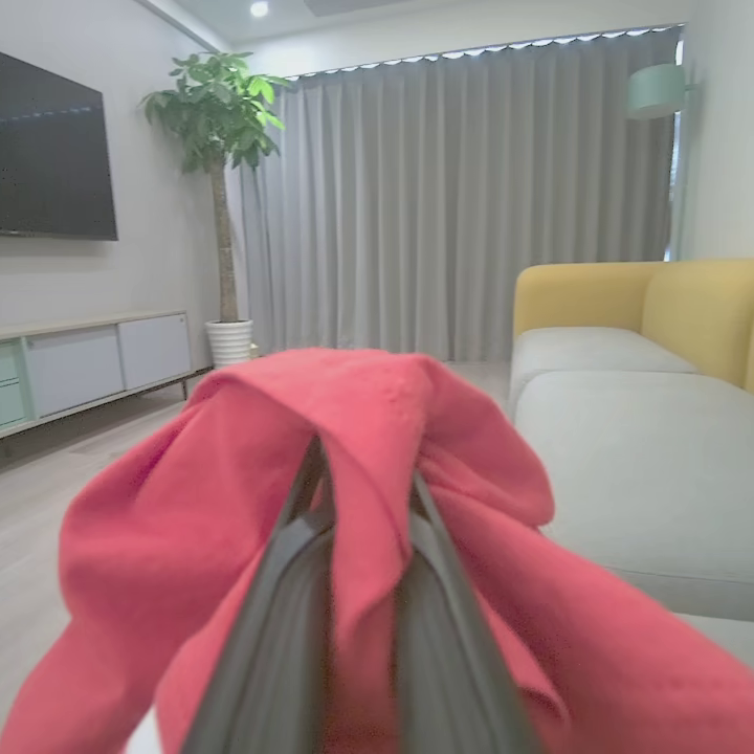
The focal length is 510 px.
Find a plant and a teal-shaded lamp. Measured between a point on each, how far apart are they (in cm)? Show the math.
Plant: pixel (212, 111), depth ≈ 306.5 cm
Teal-shaded lamp: pixel (659, 87), depth ≈ 264.1 cm
Offset across the image ≈ 248.0 cm
Depth offset = 306.5 − 264.1 = 42.4 cm
Straight-line distance = √(offset across the image² + depth offset²) = √(248.0² + 42.4²) = 251.6 cm
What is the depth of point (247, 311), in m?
4.263
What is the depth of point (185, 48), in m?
3.266
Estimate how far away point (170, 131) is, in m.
3.172
